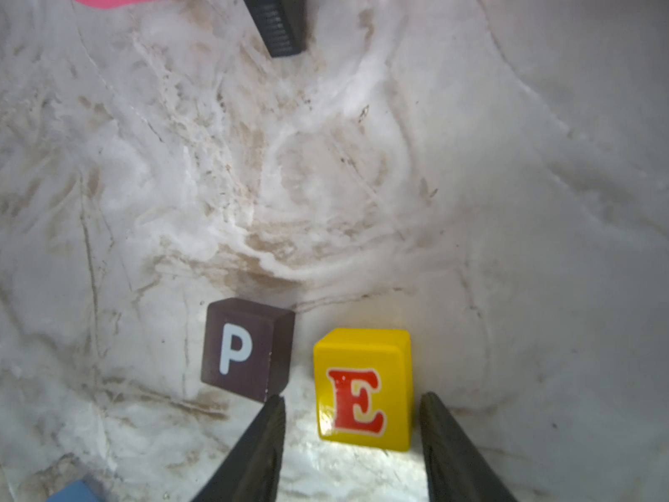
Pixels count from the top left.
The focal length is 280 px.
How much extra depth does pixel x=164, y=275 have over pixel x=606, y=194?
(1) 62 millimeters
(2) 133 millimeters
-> (1) 62 millimeters
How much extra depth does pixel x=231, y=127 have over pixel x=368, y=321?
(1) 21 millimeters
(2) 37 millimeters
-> (1) 21 millimeters
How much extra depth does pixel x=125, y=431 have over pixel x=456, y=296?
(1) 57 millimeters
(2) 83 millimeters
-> (1) 57 millimeters
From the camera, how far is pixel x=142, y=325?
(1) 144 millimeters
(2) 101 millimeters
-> (1) 144 millimeters
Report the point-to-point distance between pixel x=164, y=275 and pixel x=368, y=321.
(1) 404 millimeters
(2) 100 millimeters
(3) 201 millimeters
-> (2) 100 millimeters
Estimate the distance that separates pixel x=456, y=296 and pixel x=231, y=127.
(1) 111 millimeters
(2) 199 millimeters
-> (1) 111 millimeters
